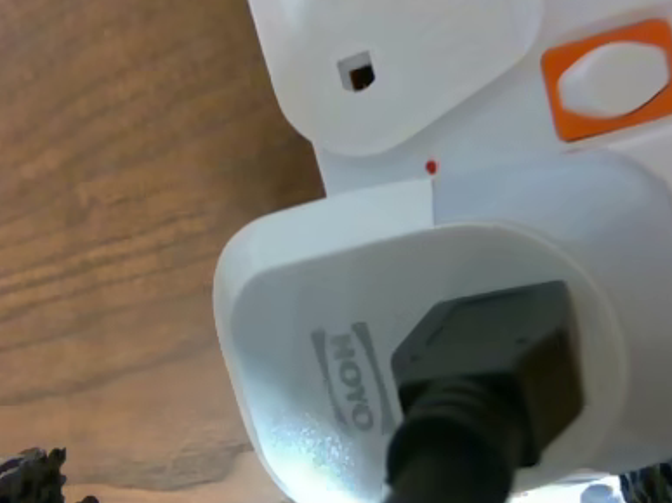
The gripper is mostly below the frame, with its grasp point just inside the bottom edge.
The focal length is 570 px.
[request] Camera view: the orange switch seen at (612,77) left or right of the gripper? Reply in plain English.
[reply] Right.
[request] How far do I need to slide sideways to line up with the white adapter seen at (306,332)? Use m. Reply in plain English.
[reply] My estimate is 0.002 m to the left.
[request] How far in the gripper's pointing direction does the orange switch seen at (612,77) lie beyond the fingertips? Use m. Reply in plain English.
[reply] That'd be 0.024 m.
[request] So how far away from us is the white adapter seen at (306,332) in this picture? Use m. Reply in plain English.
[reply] 0.080 m from the camera.
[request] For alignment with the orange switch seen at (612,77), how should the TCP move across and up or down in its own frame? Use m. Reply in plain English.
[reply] It's 0.047 m to the right and 0.062 m up in the gripper's frame.
